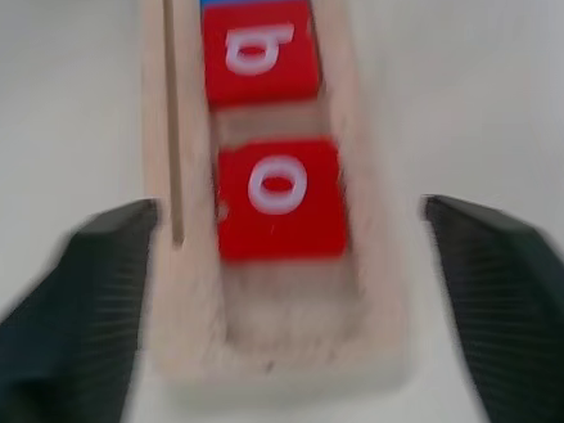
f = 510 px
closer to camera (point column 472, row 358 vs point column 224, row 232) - Point column 472, row 358.
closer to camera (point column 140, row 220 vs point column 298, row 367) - Point column 140, row 220.
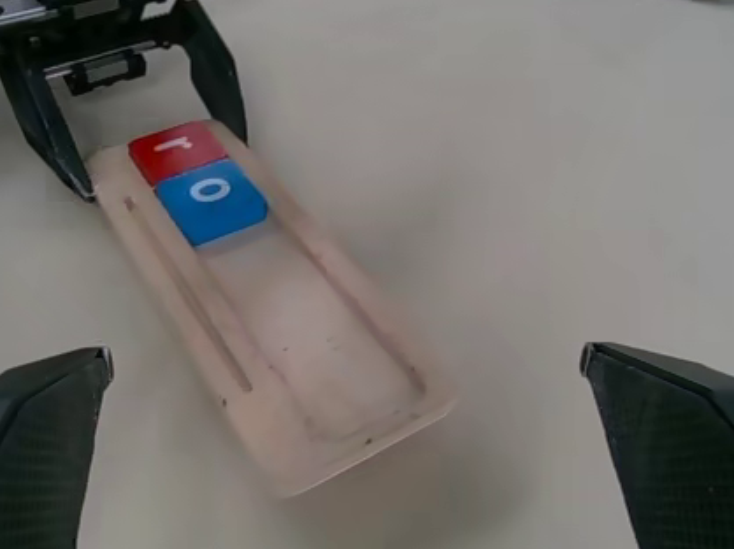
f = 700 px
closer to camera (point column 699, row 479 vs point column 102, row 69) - Point column 699, row 479.
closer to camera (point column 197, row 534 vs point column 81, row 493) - Point column 81, row 493.
